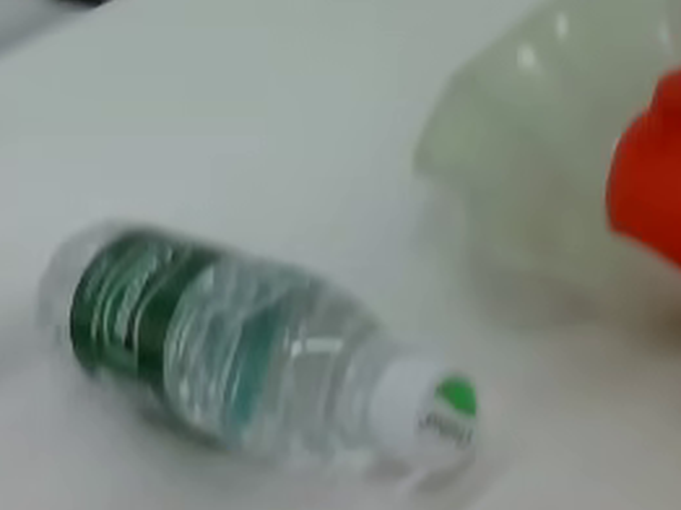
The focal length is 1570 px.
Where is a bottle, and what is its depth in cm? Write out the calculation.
Location: (243, 347)
Edges: (233, 448), (285, 265)
Span in pixels = √((285 − 233)² + (448 − 265)²) = 190 px
Physical span ≈ 6.0 cm
Distance = focal length × physical span ÷ span in pixels = 1570 × 6.0 ÷ 190 = 49.6 cm
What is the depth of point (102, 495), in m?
0.529
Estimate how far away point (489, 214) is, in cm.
52.4
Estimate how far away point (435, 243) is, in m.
0.600
